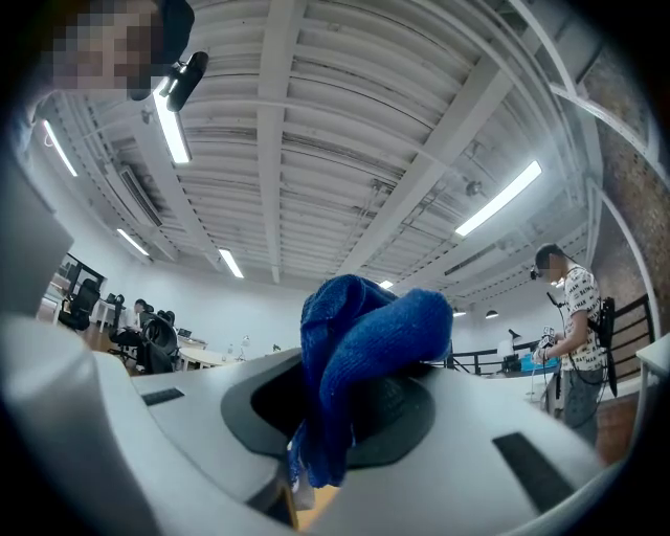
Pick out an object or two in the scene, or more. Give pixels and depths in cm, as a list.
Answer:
- cloth (355, 356): 6.8 cm

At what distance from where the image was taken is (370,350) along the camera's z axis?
67 millimetres

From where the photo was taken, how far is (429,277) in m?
3.001

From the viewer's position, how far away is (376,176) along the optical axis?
65.19 inches

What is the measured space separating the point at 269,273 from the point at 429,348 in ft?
13.441

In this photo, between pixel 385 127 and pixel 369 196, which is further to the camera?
pixel 369 196

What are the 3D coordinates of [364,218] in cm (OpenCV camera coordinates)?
(45.2, -70.4, 224.6)

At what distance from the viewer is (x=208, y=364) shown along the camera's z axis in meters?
1.276

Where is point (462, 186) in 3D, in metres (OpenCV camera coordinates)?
(1.610, -0.998, 1.542)

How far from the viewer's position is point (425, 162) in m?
1.230

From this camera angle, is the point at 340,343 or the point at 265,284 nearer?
the point at 340,343

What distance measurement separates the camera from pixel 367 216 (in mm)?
2201

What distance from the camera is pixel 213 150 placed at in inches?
52.86

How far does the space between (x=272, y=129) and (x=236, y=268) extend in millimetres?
2557

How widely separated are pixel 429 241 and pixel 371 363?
301.8 centimetres

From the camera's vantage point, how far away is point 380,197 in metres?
1.908

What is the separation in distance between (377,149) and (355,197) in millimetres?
668

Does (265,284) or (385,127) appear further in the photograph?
(265,284)
